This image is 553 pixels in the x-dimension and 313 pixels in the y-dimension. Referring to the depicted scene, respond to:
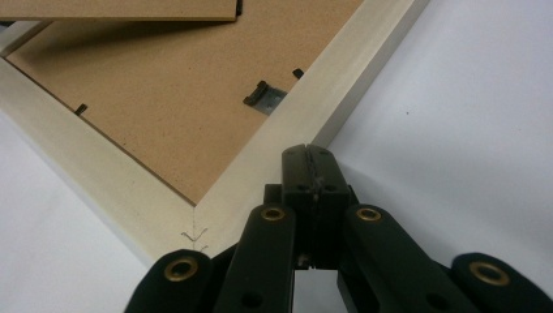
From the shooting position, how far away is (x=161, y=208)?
0.340 ft

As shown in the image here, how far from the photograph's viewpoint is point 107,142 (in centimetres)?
14.7

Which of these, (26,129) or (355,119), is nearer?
(355,119)

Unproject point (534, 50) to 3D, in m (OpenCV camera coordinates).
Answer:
(0.121, -0.050, 0.132)

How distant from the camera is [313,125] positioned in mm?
99

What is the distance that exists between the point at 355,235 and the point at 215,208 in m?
0.051

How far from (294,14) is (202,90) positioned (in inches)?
3.13

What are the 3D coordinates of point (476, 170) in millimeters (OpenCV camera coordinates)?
(79, 6, 111)

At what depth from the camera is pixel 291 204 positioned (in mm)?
75

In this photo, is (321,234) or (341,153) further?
(341,153)

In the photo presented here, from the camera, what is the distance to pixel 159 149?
0.440ft

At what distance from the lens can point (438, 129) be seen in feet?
0.402

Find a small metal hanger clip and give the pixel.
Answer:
(264, 95)

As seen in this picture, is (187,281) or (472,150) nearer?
(187,281)

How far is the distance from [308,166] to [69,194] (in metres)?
0.130

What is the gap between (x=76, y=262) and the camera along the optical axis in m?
0.127

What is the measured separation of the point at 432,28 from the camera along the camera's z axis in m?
0.152

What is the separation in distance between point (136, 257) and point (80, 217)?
4.8cm
